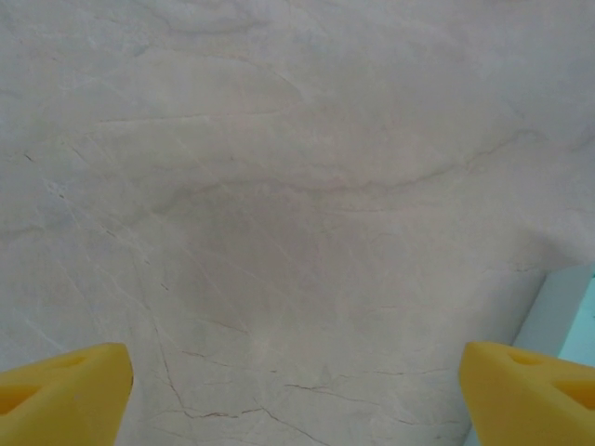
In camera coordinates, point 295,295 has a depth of 19 cm.
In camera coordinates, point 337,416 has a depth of 18 cm.
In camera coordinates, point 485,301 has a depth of 21 cm.
